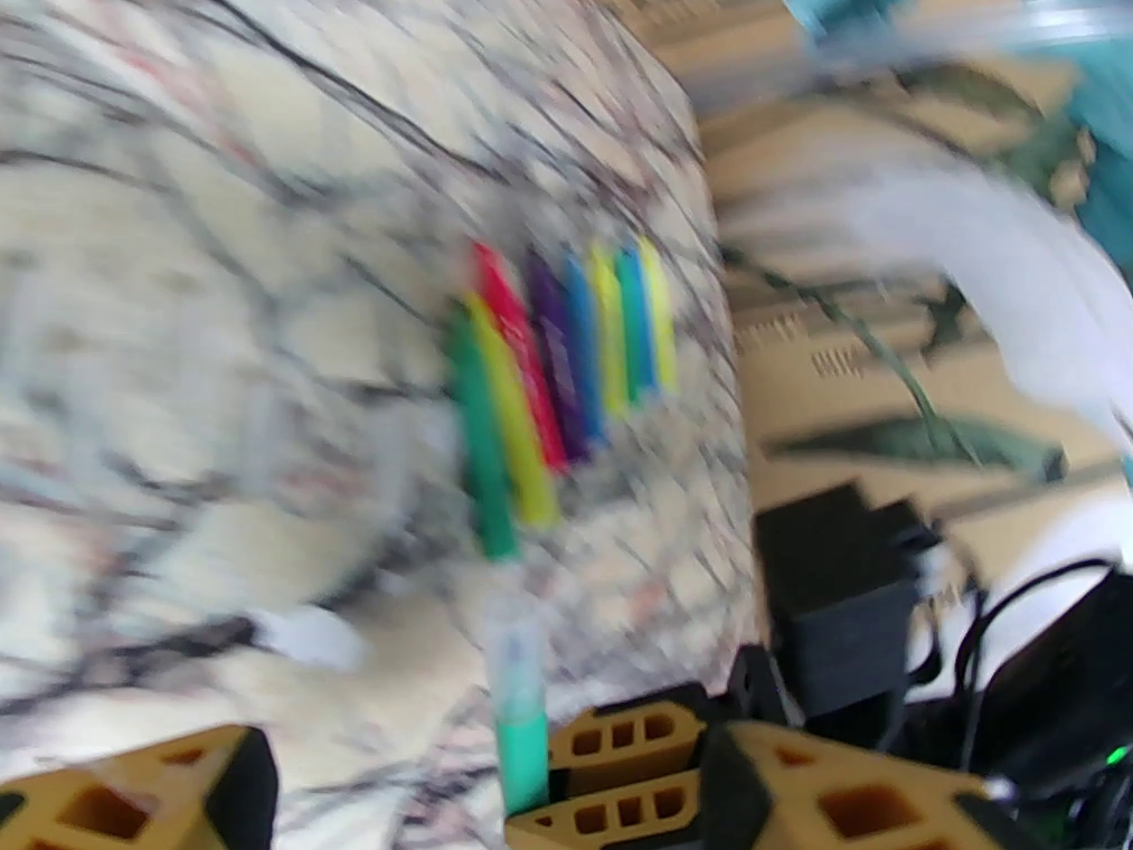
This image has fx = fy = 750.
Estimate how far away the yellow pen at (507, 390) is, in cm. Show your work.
Actual size ≈ 11.1 cm
Edges: (485, 304), (542, 526)
Size in pixels = sqrt((542 - 485)^2 + (526 - 304)^2) = 229 px
Depth = focal length * actual size / size in pixels = 750 * 11.1 / 229 = 36.4 cm
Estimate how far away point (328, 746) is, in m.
0.242
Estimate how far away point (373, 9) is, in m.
0.319
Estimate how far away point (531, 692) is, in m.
0.182
